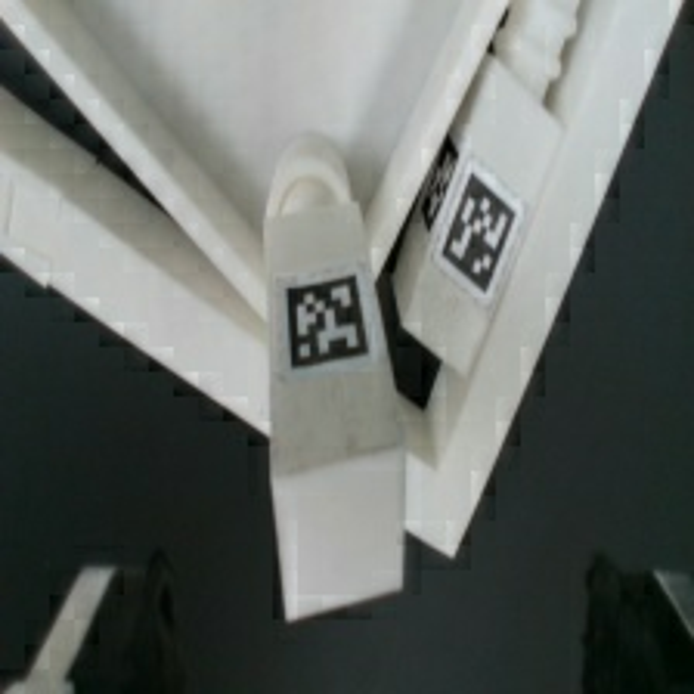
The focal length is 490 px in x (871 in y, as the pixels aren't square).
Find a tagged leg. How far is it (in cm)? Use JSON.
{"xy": [336, 388], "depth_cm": 11.8}
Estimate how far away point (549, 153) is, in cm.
17.4
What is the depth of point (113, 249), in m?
0.17
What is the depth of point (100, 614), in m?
0.07
